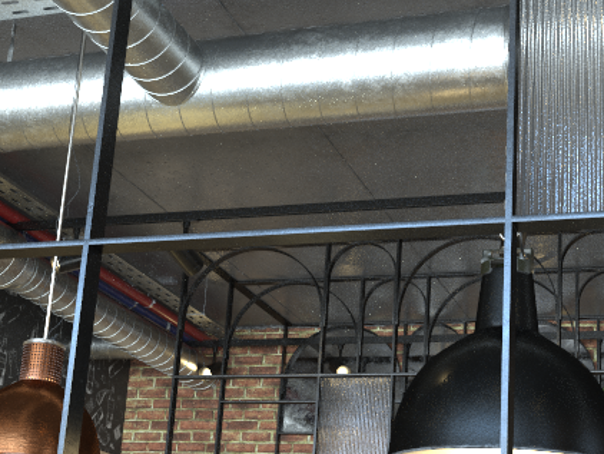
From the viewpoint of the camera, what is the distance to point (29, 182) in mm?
5441

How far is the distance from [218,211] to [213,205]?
1.22ft

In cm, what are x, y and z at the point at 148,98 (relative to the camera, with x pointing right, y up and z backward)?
(-45, 37, -367)

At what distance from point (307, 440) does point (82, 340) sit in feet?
16.9

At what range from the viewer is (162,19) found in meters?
3.37

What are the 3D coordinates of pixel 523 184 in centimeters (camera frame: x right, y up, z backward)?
(34, 7, -195)

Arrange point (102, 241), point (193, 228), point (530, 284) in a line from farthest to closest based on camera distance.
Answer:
point (193, 228) > point (530, 284) > point (102, 241)

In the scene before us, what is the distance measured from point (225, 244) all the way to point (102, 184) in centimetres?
27

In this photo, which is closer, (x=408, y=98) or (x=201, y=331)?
(x=408, y=98)

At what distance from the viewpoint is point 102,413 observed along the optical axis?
7332 millimetres

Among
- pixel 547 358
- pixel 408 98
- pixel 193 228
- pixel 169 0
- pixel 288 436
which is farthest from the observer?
pixel 288 436

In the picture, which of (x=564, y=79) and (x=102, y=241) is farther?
(x=102, y=241)

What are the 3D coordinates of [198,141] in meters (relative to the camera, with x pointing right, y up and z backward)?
(-0.40, 0.33, -4.89)

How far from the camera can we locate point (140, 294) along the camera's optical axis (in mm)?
6574

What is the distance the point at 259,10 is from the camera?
390cm

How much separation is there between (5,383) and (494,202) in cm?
288

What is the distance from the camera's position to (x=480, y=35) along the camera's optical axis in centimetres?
335

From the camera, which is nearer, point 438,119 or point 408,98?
point 408,98

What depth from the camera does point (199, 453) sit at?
735 cm

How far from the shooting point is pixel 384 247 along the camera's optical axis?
5948 millimetres

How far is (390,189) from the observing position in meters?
5.24

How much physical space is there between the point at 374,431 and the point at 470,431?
302 centimetres

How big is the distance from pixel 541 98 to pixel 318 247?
13.3ft
